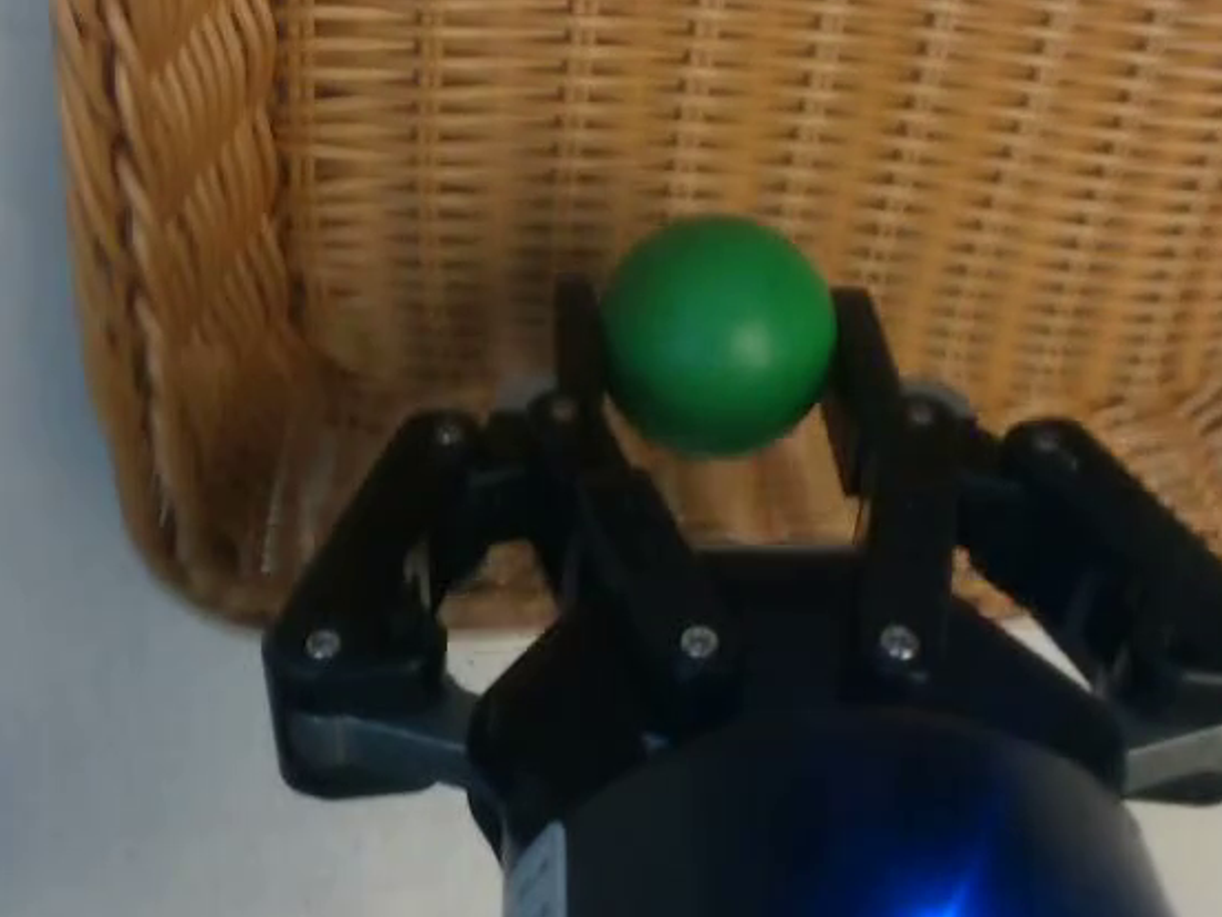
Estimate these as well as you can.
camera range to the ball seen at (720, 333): 19.6 centimetres.
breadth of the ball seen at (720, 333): 3.5 centimetres.
